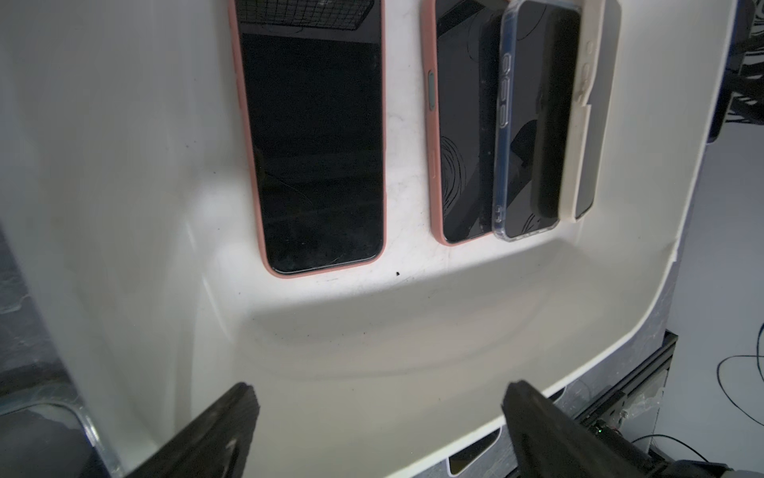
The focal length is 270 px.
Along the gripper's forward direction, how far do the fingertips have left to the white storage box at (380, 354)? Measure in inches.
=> Approx. 2.6 inches.
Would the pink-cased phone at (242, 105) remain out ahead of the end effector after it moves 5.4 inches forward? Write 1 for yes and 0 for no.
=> 0
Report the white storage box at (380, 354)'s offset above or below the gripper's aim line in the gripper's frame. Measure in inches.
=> Down: 2.2 inches.
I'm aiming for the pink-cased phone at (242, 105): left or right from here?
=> Left.
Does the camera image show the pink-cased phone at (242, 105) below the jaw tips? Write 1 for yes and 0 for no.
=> 0.
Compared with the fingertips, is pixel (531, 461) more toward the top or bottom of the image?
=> Bottom.
